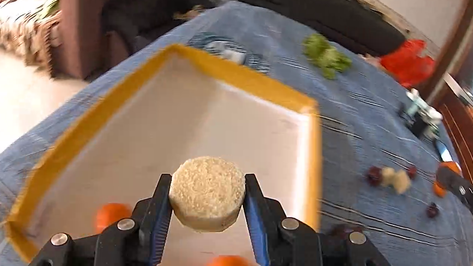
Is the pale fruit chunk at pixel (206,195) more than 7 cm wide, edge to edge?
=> No
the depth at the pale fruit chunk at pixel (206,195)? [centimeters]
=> 9.8 cm
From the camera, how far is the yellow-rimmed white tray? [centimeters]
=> 29.5 cm
